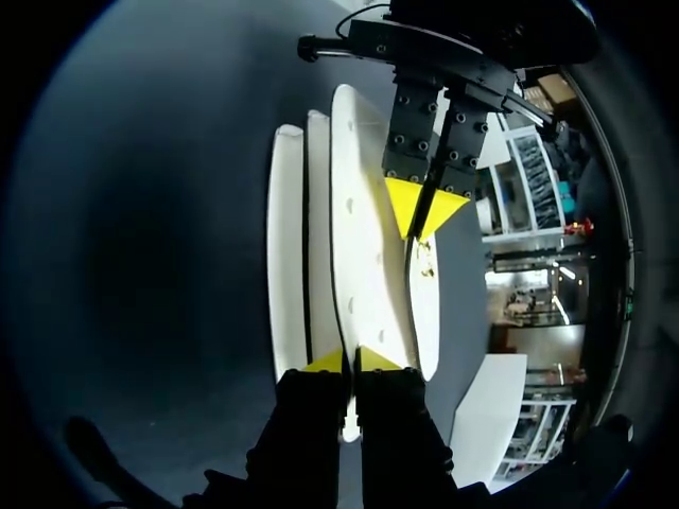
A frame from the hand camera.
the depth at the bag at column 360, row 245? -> 0.118 meters.
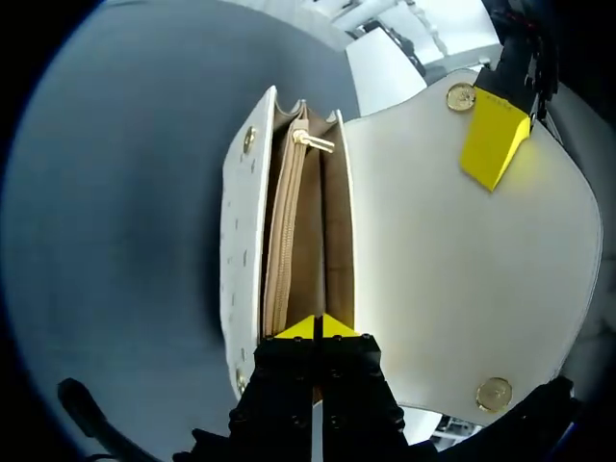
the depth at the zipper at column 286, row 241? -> 0.091 meters.
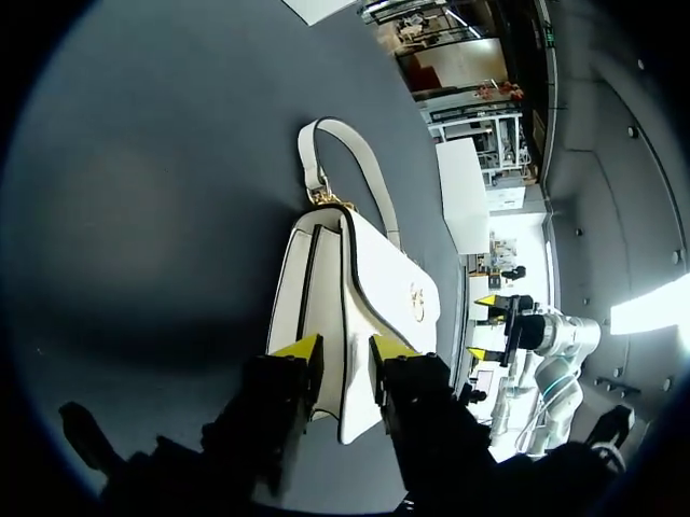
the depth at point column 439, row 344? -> 0.546 meters.
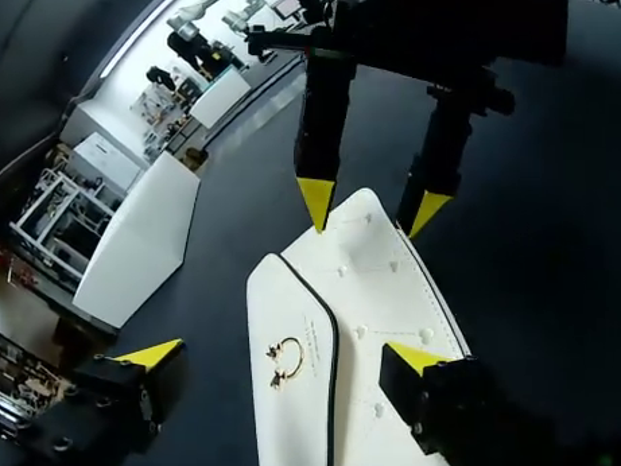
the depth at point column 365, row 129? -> 0.379 meters.
